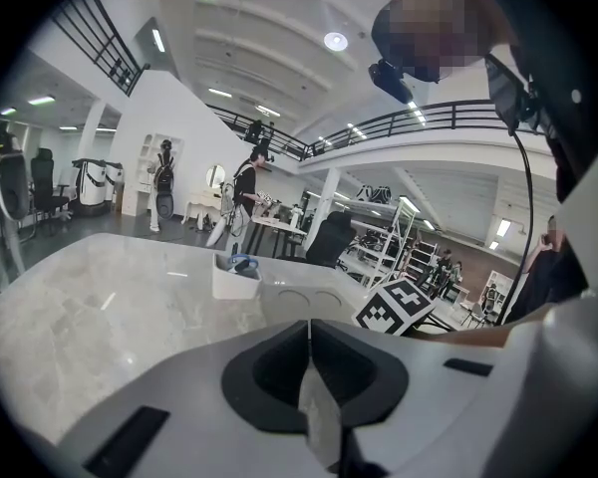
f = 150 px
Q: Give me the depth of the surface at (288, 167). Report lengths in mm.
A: 5327 millimeters
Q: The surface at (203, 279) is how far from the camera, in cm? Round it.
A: 39 centimeters
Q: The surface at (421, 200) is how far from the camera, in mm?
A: 3215 millimeters
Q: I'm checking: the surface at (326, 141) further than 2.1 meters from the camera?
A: yep
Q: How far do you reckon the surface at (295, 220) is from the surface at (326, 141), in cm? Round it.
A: 405 centimeters
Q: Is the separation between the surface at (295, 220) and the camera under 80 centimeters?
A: nope
